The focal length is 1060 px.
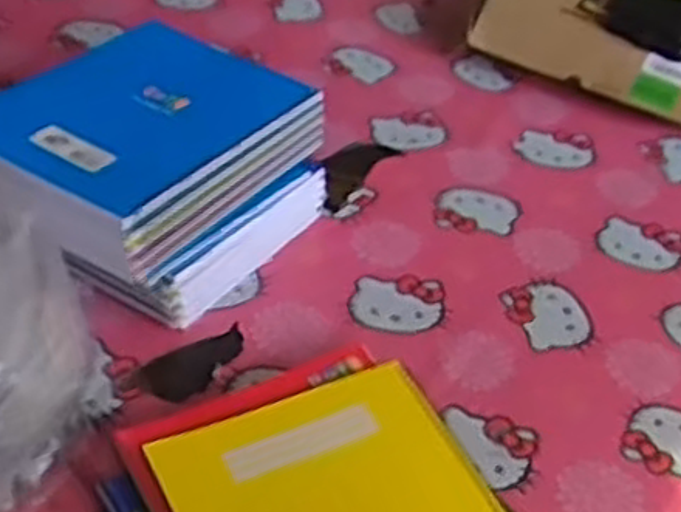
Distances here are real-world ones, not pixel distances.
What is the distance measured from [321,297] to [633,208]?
15.05 inches

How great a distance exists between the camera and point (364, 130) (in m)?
1.137

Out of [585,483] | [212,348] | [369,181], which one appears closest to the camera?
[585,483]

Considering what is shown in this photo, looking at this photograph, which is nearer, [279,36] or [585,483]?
[585,483]

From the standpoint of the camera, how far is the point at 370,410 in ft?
2.513

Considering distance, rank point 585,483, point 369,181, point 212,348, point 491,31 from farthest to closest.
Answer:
point 491,31 → point 369,181 → point 212,348 → point 585,483

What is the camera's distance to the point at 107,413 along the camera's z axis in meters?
0.796

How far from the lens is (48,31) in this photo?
1.263 meters

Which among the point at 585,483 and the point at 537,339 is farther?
the point at 537,339

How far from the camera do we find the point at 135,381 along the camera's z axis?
0.810 metres

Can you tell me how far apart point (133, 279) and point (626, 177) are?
58.4 centimetres

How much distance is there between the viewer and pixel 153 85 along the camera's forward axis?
933 mm

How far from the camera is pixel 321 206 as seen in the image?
0.989 metres

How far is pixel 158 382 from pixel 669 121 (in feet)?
2.195

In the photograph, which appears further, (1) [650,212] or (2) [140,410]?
(1) [650,212]

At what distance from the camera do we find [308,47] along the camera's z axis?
50.21 inches

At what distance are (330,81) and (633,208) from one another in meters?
0.382

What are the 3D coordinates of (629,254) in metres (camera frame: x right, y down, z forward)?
(0.279, -0.002, 1.013)

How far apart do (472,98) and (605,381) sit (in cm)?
40.7

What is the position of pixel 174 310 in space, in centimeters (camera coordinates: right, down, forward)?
(-13.3, 4.3, 85.0)

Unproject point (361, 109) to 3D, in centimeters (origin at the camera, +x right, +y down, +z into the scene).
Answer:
(2.4, -16.5, 119.2)

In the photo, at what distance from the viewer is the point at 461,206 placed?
3.412ft

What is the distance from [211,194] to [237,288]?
3.79 inches
